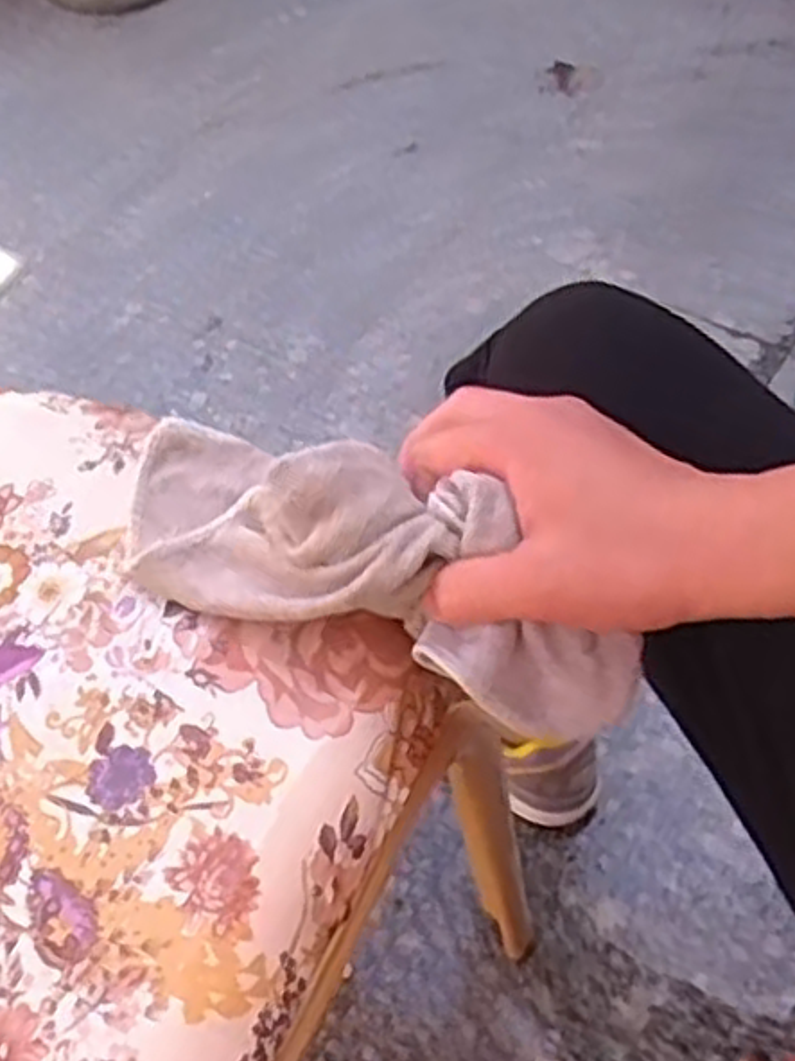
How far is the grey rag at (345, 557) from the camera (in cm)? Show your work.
Endpoints: (141, 462), (640, 662)
Real size ≈ 18.9 cm
Size in pixels = √((640 − 141)² + (662 − 462)²) = 538 px
Focal length ≈ 1120 px
Distance from the camera = focal length × real size / size in pixels = 1120 × 18.9 / 538 = 39.3 cm
